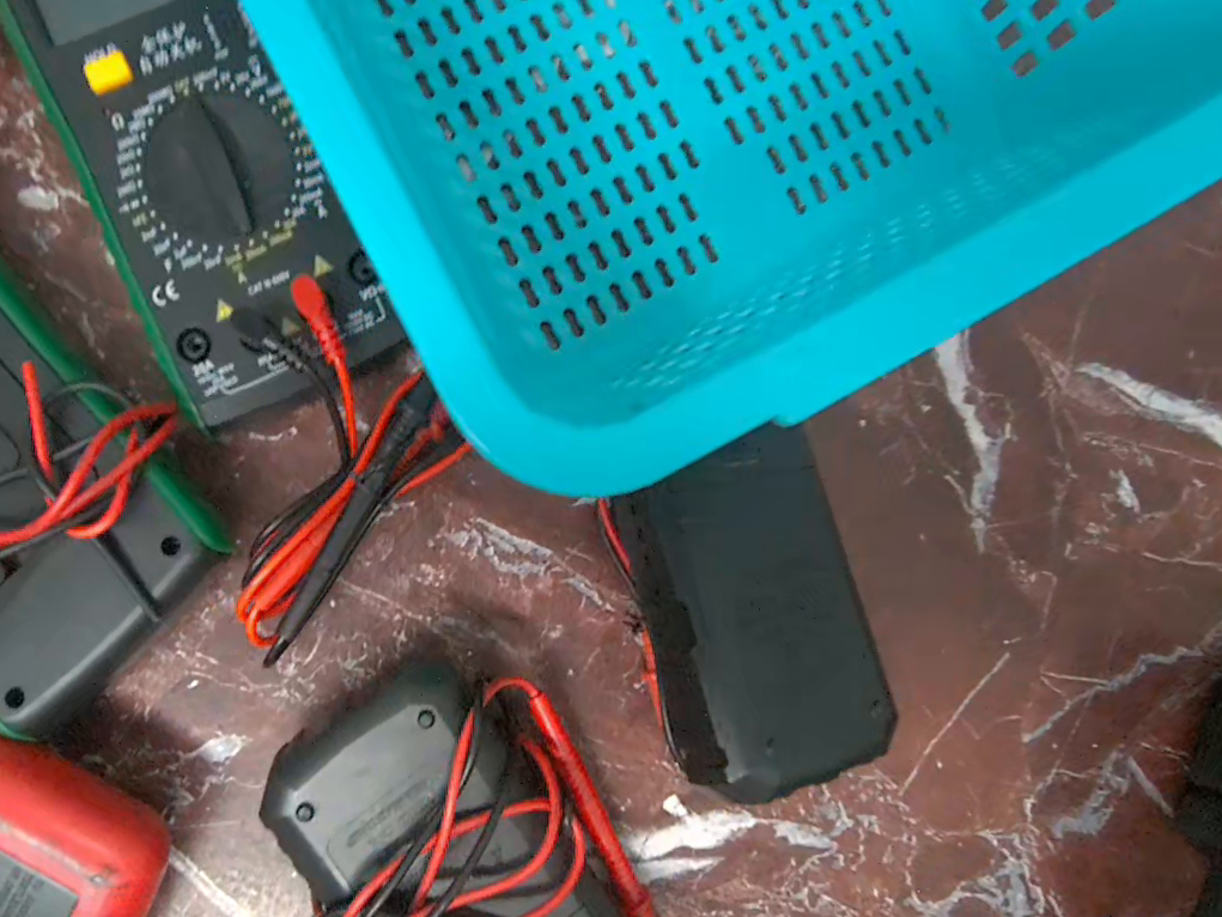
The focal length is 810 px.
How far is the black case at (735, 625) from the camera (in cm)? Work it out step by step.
Physical span ≈ 6.4 cm
Edges: (654, 652), (854, 586)
Span in the image = √((854 - 654)² + (652 - 586)²) = 211 px
Depth = focal length · physical span / span in the image = 810 · 6.4 / 211 = 24.6 cm
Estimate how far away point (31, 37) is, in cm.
24.7
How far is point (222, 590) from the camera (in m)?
0.265
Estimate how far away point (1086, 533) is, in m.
0.290
